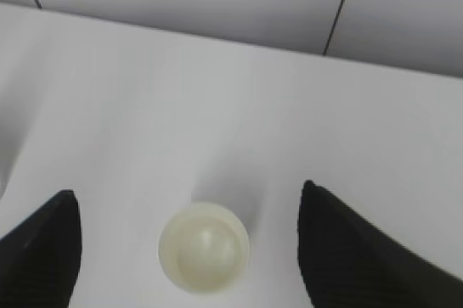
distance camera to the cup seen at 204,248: 36.1 cm
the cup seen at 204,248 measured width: 7.5 cm
